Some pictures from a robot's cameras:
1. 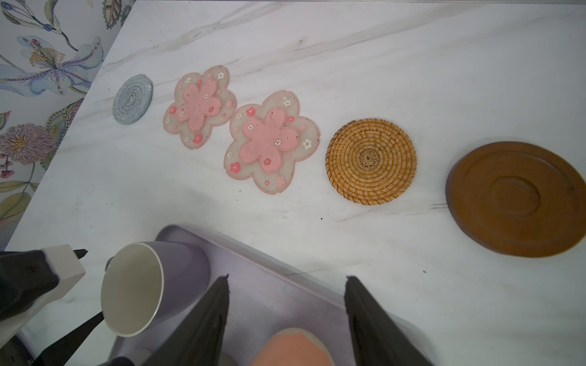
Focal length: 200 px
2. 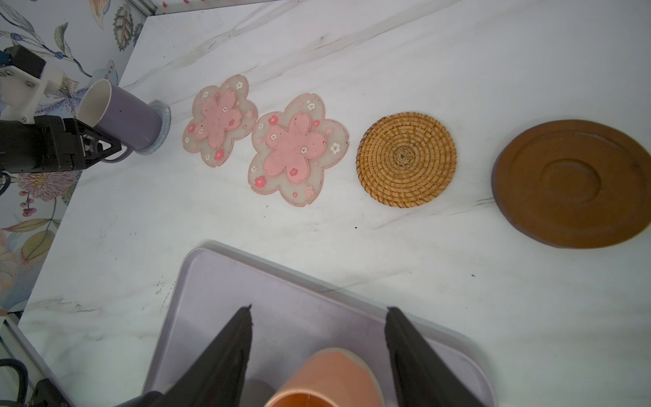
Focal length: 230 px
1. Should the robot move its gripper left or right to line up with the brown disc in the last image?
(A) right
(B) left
A
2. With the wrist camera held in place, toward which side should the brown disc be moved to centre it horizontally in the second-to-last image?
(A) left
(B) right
A
